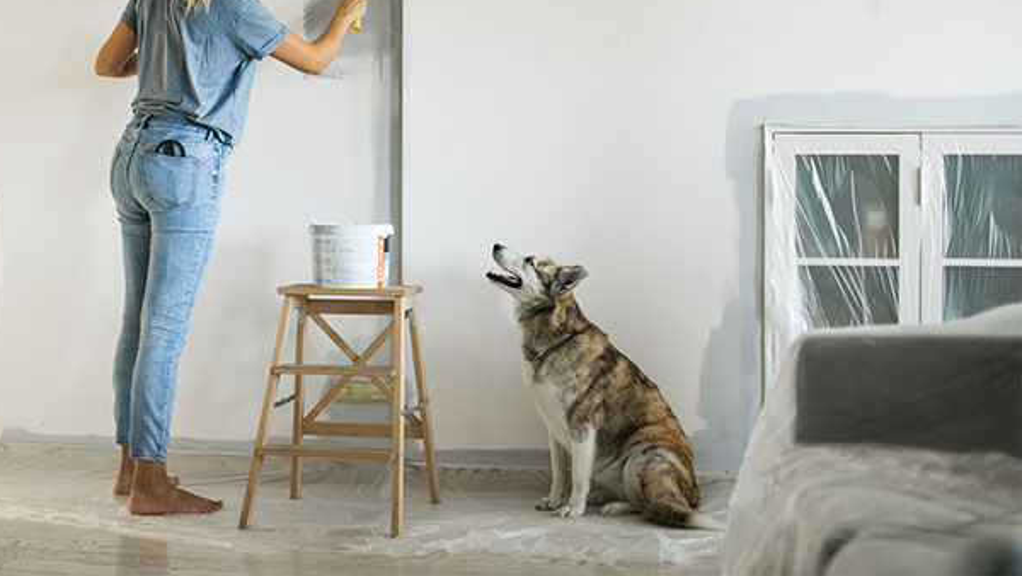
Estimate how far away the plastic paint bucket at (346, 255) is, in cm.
254.1
